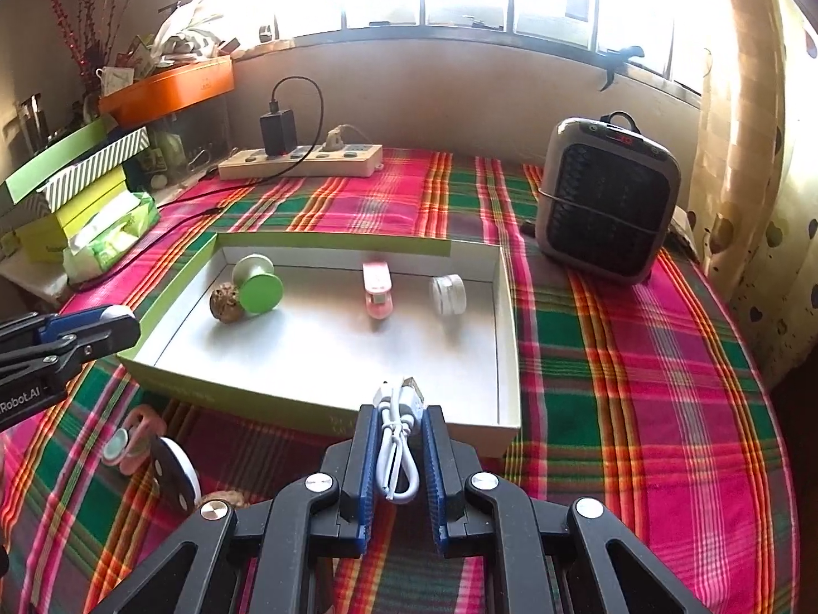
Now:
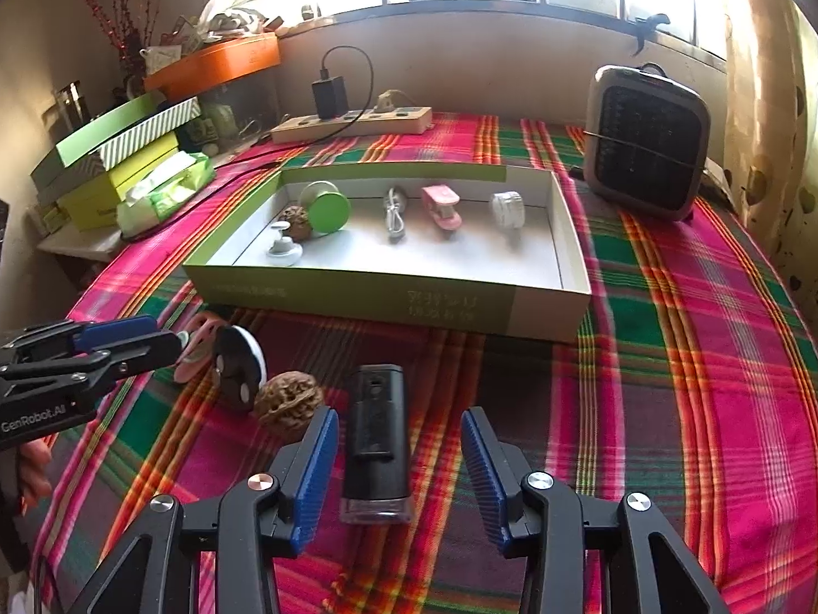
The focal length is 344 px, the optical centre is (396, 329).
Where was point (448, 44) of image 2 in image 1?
[405, 75]
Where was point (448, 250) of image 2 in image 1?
[378, 344]
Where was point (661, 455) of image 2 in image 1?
hidden
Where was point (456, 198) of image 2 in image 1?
[388, 285]
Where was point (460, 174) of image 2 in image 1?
[401, 248]
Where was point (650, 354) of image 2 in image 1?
[583, 457]
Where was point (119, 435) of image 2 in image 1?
[78, 518]
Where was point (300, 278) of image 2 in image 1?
[226, 392]
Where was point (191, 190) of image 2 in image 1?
[134, 236]
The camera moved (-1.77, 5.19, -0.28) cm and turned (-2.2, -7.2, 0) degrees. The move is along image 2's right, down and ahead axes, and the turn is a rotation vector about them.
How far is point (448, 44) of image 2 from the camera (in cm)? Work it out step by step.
In image 1: (405, 75)
Lens distortion: too large to triangulate
Estimated depth ≈ 43.2 cm
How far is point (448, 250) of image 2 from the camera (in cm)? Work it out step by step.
In image 1: (378, 344)
Lens distortion: small
Corrected for the turn = (378, 344) rotated by (2.2, 7.2, 0) degrees = (421, 331)
Shift in y = 331 - 250 = 81 px
Pixels from centre = 331 - 329 = 2 px
Depth = (focal length · move down - pixels from centre · move ahead) / shift = (344 · 5.19 - 2 · (-0.28)) / 81 = (1785.36 - (-0.56)) / 81 = 1785.92 / 81 = 22.0 cm
